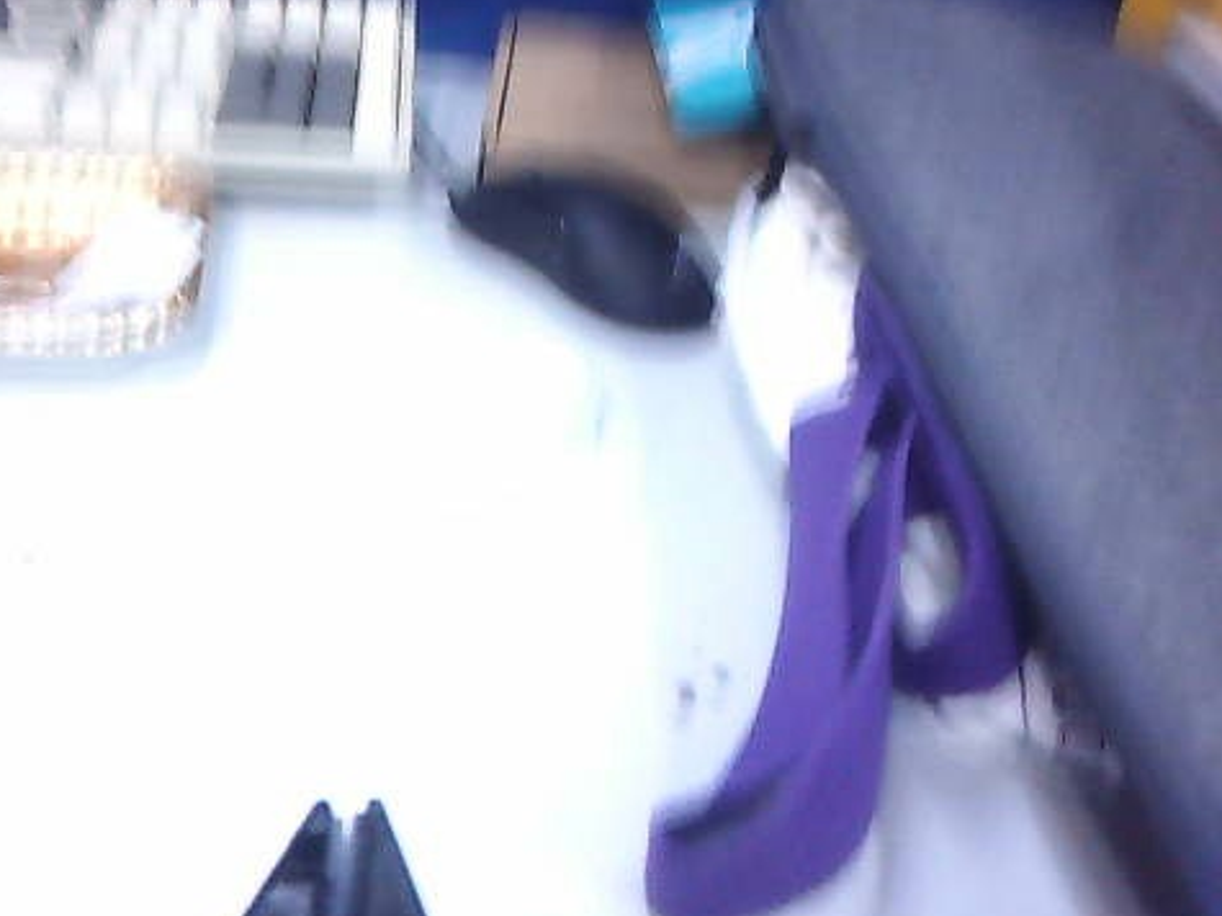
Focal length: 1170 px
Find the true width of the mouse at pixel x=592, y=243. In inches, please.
Looks like 2.1 in.
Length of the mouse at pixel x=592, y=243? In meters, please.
About 0.101 m, I think.
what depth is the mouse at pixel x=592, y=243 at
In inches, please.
17.3 in from the camera.
